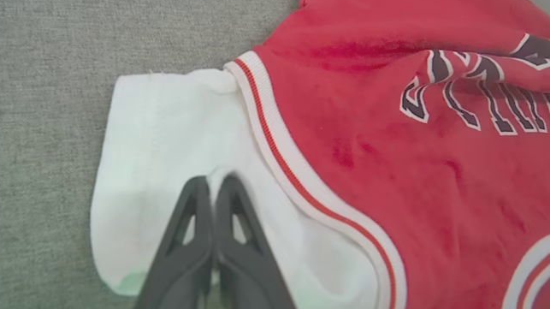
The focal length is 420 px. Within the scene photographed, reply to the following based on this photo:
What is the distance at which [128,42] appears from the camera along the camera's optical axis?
0.17 m

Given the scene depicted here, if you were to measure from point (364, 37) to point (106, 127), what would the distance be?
12.5cm

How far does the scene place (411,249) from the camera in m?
0.16

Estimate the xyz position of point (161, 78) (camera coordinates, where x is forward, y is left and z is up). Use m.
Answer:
(0.151, 0.042, 0.028)

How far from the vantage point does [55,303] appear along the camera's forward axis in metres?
0.12

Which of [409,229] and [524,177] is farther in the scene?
[524,177]

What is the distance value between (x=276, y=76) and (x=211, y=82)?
0.03m

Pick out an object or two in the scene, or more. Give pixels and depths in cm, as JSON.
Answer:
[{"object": "garment", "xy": [444, 165], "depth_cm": 19.0}]

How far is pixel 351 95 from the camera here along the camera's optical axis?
0.594ft

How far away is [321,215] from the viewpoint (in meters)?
0.15

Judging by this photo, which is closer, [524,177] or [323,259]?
[323,259]

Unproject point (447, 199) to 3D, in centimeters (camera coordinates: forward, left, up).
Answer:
(17.9, -6.9, -1.8)

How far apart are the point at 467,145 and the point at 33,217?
0.19m

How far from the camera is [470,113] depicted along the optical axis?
229 millimetres

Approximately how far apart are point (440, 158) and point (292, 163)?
0.245 feet

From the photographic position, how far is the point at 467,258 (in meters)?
0.17

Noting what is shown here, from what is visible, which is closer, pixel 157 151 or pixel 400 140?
pixel 157 151

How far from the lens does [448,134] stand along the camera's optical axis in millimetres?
204
